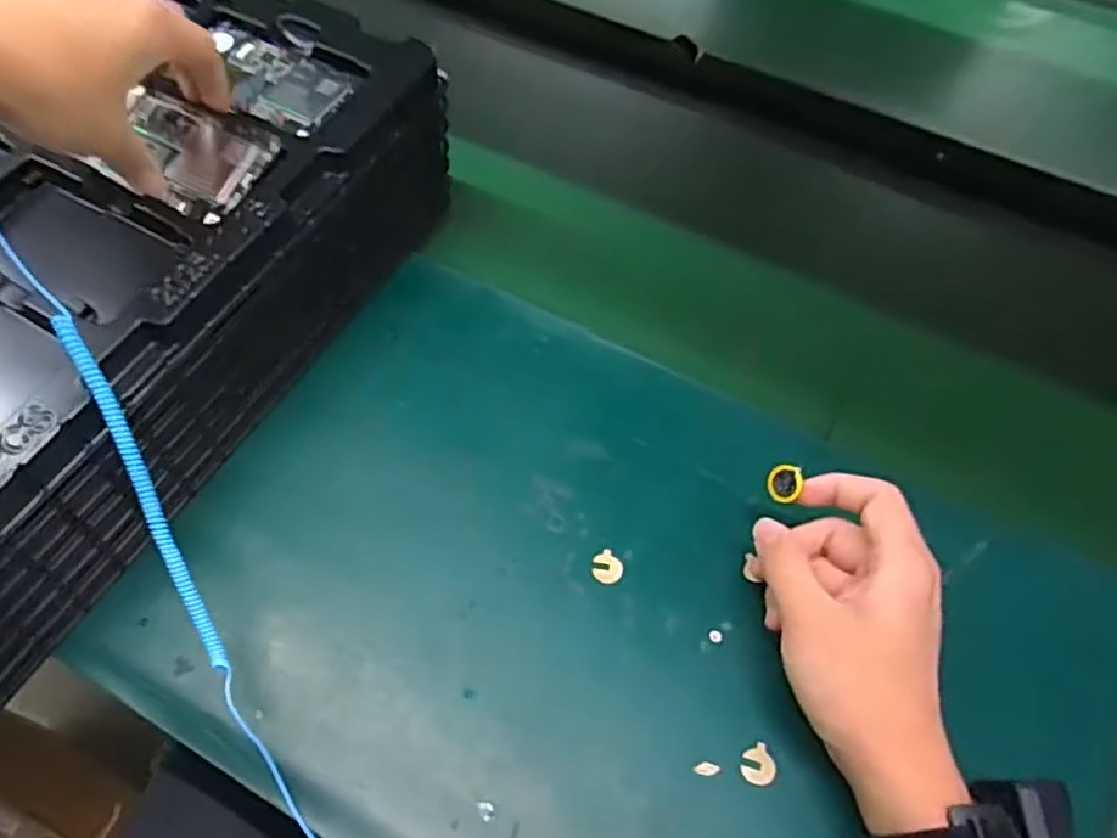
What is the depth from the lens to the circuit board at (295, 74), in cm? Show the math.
Edges: (211, 30), (353, 91)
Physical span across the line of sight ≈ 9.7 cm
Apparent span = √((353 − 211)² + (91 − 30)²) = 155 px
Focal length ≈ 760 px
Distance = focal length × physical span / apparent span = 760 × 9.7 / 155 = 47.6 cm
